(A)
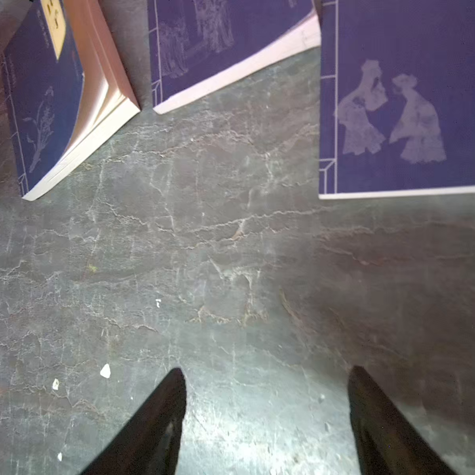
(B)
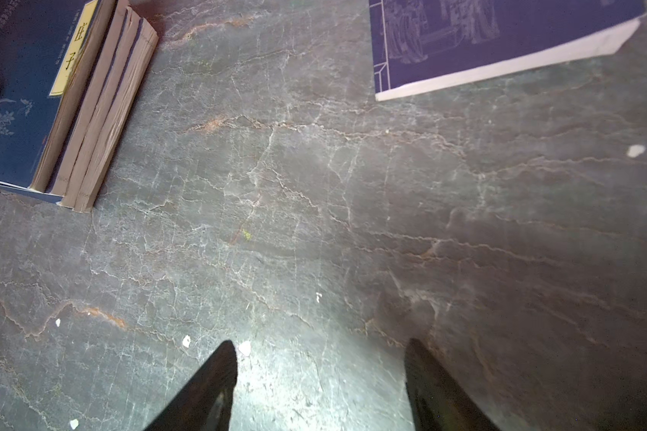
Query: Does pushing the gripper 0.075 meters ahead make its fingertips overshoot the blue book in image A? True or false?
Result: False
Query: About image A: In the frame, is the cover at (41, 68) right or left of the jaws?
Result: Left
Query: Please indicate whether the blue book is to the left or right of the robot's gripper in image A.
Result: Left
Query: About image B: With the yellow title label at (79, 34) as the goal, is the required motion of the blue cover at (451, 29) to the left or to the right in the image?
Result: Left
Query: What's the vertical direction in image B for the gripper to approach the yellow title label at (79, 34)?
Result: Up
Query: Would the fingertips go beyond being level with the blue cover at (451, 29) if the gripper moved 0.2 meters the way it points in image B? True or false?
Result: True
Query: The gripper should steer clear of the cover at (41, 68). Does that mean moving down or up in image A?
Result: Down
